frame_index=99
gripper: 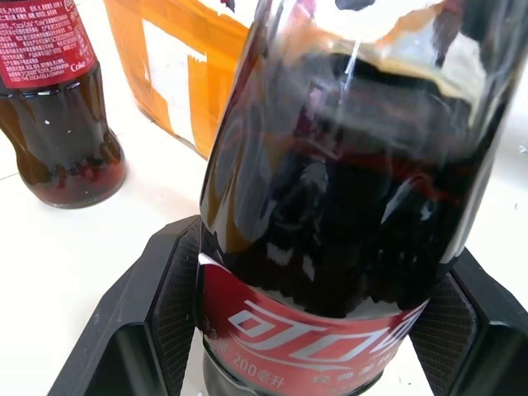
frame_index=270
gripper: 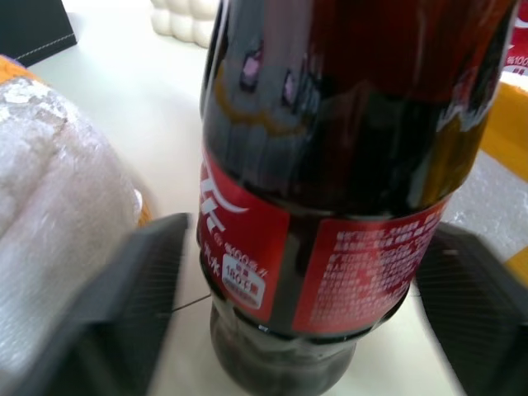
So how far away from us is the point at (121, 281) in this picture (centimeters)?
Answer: Approximately 6.2 cm
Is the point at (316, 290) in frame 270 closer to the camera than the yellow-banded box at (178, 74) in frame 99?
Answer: Yes
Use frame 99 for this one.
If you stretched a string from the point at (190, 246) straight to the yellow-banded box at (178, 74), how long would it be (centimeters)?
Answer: Approximately 15.1 cm
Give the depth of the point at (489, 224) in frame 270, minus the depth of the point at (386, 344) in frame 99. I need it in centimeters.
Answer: 4.1 cm
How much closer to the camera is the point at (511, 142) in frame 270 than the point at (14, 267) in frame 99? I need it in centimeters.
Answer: 7.9 cm
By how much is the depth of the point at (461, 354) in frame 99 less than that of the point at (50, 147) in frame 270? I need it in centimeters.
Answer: 2.8 cm
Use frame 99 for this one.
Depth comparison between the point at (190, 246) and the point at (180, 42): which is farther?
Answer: The point at (180, 42)
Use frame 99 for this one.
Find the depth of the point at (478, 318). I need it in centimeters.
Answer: Approximately 6.0 cm
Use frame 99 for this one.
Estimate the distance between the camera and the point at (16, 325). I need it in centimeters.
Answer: Approximately 15.0 cm
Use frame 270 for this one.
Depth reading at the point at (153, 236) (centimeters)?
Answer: Approximately 7.8 cm
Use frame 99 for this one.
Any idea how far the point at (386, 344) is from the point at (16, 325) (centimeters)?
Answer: Approximately 16.7 cm
